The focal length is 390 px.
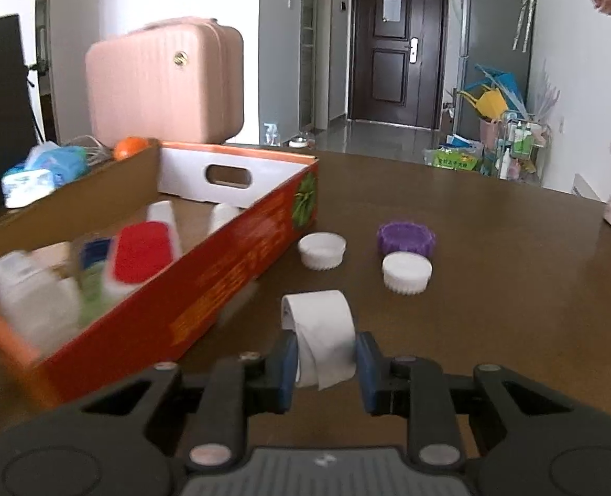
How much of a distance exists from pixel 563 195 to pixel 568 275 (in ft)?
0.89

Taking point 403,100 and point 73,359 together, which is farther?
point 403,100

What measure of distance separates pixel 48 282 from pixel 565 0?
2265 mm

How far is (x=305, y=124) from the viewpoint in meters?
3.86

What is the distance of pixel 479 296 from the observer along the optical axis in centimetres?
30.2

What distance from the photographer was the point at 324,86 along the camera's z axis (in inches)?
152.48

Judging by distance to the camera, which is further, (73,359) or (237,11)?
(237,11)

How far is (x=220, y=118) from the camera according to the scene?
0.64 meters

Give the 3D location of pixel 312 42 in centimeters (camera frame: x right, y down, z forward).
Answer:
(4.4, -213.1, 363.5)

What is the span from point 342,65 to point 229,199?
437.0 cm

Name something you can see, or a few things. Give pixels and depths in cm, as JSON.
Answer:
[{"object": "white paper roll", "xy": [323, 337], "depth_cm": 13.0}, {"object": "purple cap", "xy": [404, 237], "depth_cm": 35.2}]

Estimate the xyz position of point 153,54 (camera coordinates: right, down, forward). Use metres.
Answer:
(-0.262, -0.326, 0.567)

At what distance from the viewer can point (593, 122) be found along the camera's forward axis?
3.560 feet

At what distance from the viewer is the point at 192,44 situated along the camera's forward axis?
0.54 metres

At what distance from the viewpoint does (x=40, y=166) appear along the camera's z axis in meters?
0.47

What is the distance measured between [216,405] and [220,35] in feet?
2.11

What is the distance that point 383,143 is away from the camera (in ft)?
12.53

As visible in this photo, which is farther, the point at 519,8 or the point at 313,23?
the point at 313,23
